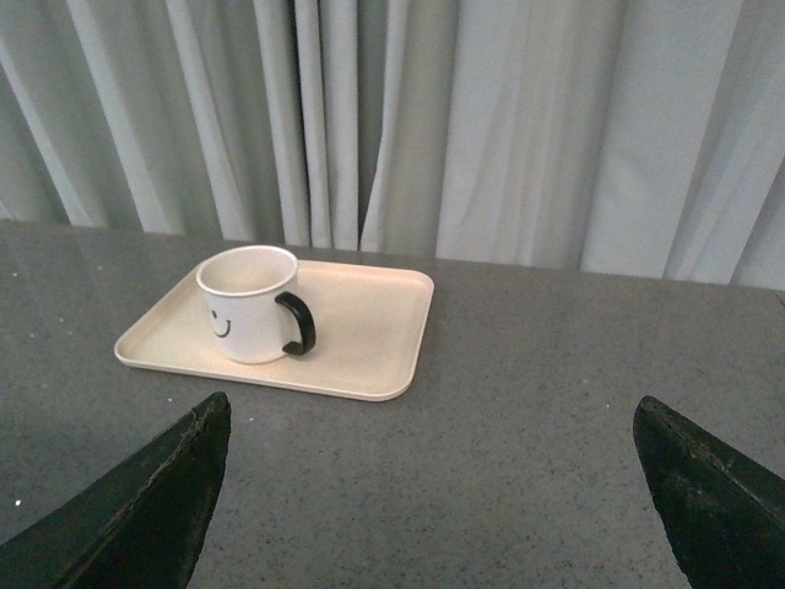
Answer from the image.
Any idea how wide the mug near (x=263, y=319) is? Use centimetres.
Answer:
8.2
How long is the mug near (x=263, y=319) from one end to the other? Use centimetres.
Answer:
12.3
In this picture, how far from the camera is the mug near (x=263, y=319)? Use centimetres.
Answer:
44.4
